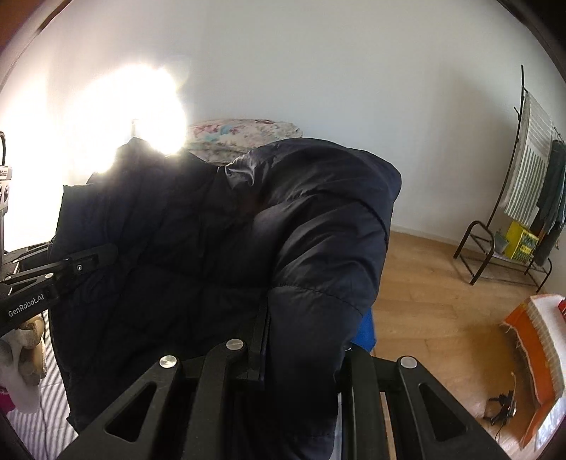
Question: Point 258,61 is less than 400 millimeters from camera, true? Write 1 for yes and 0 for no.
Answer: 0

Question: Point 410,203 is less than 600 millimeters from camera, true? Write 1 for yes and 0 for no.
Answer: 0

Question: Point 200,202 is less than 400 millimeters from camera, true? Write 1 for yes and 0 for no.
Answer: 1

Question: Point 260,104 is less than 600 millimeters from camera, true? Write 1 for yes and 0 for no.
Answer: 0

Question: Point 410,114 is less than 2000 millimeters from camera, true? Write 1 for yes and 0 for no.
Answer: 1

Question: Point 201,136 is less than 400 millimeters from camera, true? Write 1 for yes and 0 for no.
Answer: 0

